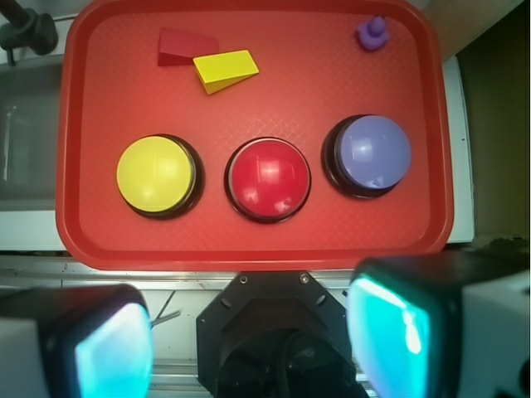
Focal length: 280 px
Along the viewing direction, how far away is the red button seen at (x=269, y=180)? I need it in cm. I'd estimate 25.7 cm.
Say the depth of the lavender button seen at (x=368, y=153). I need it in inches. Looks like 10.2 in.
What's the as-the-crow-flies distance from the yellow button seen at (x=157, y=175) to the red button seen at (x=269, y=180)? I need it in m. I'd say 0.104 m.
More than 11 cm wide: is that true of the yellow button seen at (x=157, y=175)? Nope.
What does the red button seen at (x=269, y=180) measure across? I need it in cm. About 8.2 cm across.
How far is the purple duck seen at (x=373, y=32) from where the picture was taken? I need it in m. I'd estimate 0.282 m.
